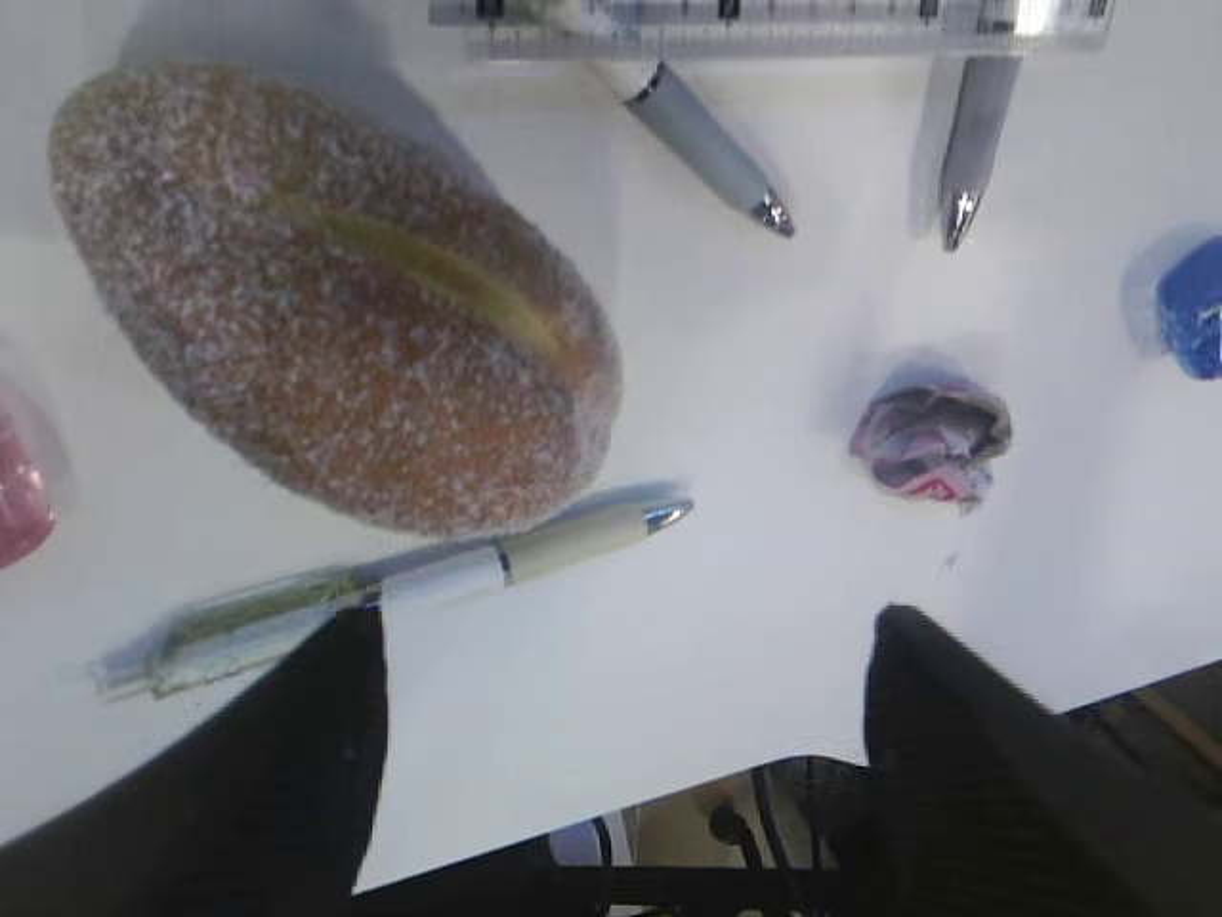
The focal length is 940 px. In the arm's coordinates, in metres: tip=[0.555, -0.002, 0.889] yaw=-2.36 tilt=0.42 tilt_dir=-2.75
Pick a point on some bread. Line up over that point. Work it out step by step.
Bread: pixel (363, 319)
Where the gripper would land: (514, 472)
Gap right in the image ≈ -0.022 m
Gap up in the image ≈ 0.032 m
Image right, in the arm's axes = (cos(yaw), sin(yaw)) = (cos(-2.36), sin(-2.36)) = (-0.710, -0.704)
Image up, in the arm's axes = (-sin(yaw), cos(yaw)) = (0.704, -0.710)
Move = gap right × image right + gap up × image up = -0.022 × (-0.710, -0.704) + 0.032 × (0.704, -0.710) = (0.038, -0.007) m
Goal = tip + move = (0.555, -0.002) + (0.038, -0.007) = (0.593, -0.009) m
Distance to move = √(0.038² + (-0.007)²) = 0.039 m
Already lined up (within 0.02 m)? 0.039 ≥ 0.02, so no
